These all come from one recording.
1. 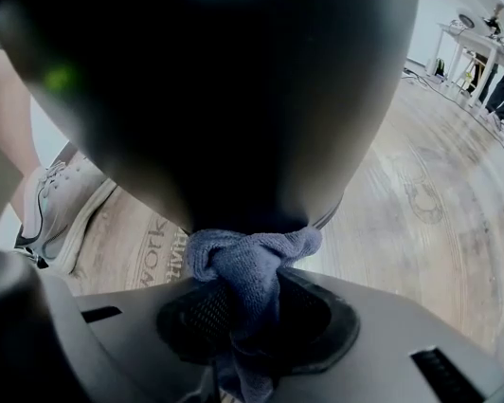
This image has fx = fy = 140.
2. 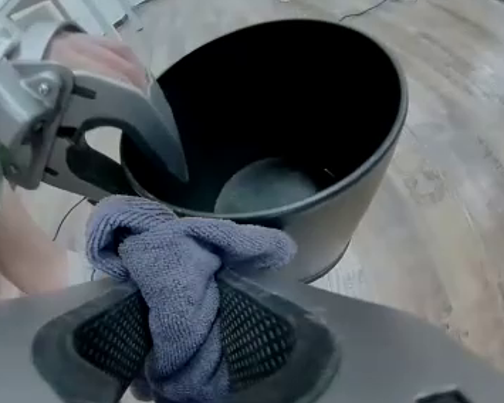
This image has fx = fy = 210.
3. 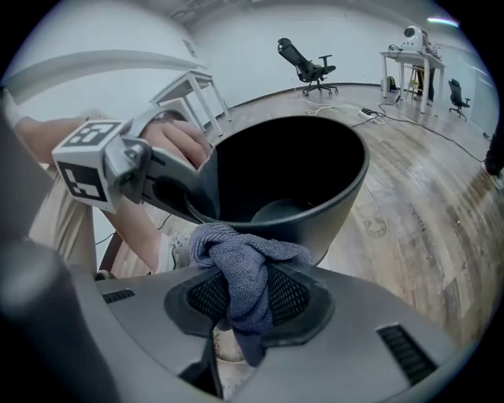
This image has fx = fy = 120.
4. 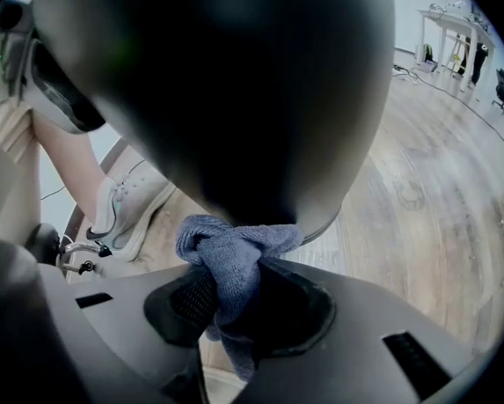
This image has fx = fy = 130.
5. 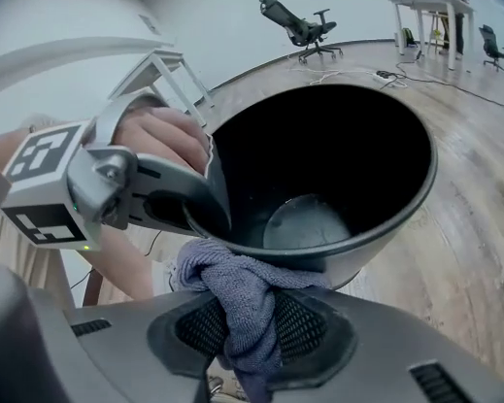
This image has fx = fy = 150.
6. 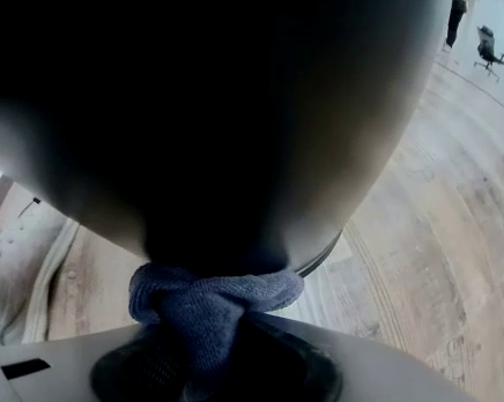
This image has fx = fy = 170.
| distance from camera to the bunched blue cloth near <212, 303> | 7 centimetres |
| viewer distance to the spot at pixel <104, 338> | 4 centimetres |
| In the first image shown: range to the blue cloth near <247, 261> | 8 centimetres |
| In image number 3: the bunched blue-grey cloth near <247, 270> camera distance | 8 centimetres |
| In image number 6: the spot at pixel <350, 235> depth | 15 centimetres |
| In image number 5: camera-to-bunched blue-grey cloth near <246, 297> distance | 7 centimetres |
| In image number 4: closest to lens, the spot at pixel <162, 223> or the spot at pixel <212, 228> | The spot at pixel <212, 228> |
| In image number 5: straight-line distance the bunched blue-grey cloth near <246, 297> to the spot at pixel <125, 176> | 10 centimetres |
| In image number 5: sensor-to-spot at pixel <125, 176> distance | 8 centimetres |
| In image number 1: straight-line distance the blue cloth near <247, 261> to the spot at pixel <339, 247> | 9 centimetres |
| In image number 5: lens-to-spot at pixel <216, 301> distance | 7 centimetres |
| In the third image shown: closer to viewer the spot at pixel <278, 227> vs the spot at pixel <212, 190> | The spot at pixel <278, 227> |
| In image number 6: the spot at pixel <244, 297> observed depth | 8 centimetres |
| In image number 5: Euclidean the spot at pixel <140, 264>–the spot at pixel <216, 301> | 28 centimetres |
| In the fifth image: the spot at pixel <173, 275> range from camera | 26 centimetres |
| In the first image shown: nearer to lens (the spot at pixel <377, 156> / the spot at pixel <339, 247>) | The spot at pixel <339, 247> |
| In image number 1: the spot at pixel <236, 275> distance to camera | 8 centimetres |
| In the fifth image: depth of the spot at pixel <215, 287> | 7 centimetres |
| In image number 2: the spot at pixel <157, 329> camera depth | 8 centimetres |
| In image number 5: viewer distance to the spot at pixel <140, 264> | 24 centimetres |
